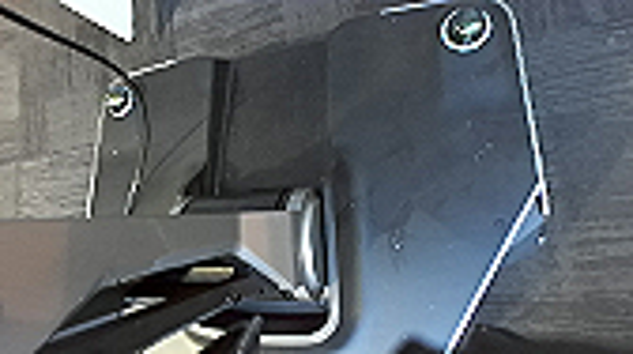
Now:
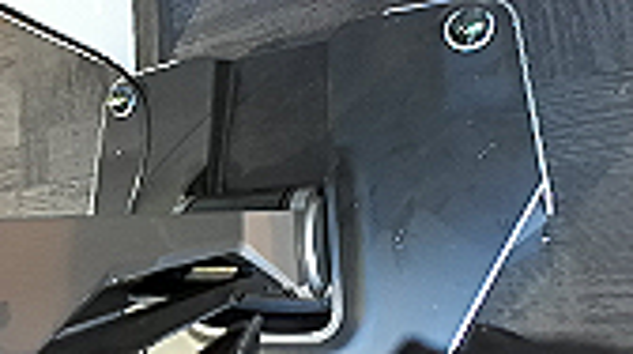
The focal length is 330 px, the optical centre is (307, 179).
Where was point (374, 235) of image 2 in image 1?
[371, 235]
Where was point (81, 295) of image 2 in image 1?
[74, 298]
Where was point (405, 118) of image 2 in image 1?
[402, 119]
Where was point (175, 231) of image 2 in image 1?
[172, 233]
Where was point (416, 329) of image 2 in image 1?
[413, 329]
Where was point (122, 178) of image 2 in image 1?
[119, 179]
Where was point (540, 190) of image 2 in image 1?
[536, 191]
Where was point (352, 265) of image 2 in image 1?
[349, 266]
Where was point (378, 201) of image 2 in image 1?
[375, 202]
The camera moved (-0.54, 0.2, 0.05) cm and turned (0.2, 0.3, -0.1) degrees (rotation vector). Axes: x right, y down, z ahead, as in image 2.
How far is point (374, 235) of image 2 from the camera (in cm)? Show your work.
Same point in image 1: (371, 235)
Lens distortion: small
Without the rotation = (371, 235) rotated by (-0.2, -0.3, 0.1) degrees = (369, 236)
Disparity in x = 369 - 374 = -5 px, too small to triangulate
Estimated depth ≈ 38.8 cm
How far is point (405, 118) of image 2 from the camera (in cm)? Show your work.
Same point in image 1: (402, 119)
Lens distortion: small
Without the rotation = (402, 119) rotated by (-0.2, -0.3, 0.1) degrees = (400, 120)
Disparity in x = 400 - 405 = -5 px, too small to triangulate
Estimated depth ≈ 40.5 cm
